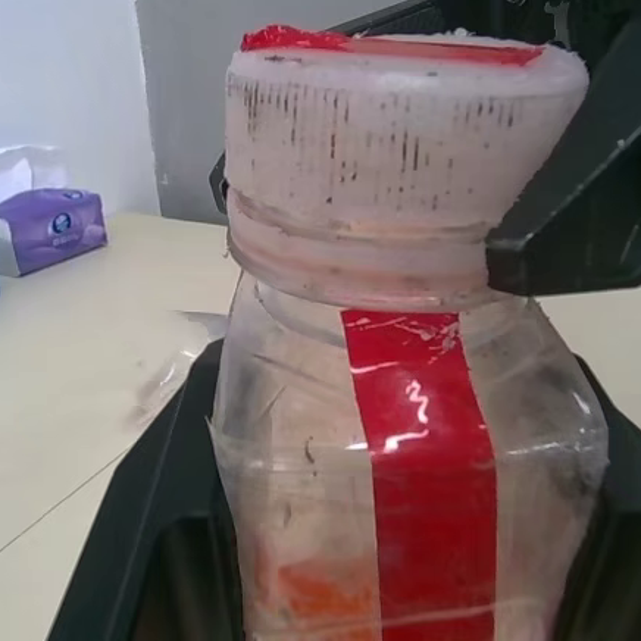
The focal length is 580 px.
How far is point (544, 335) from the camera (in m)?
0.07
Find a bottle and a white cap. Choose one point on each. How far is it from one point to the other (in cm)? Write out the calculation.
Bottle: at (407, 428), depth ≈ 5.7 cm
White cap: at (375, 166), depth ≈ 5.6 cm
Gap in the image plane ≈ 2.6 cm
Depth gap = 5.7 - 5.6 = 0.1 cm
Total distance = sqrt(gap in the image plane^2 + depth gap^2) = sqrt(2.6^2 + 0.1^2) = 2.6 cm
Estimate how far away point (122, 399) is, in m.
0.36
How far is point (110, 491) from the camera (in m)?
0.06
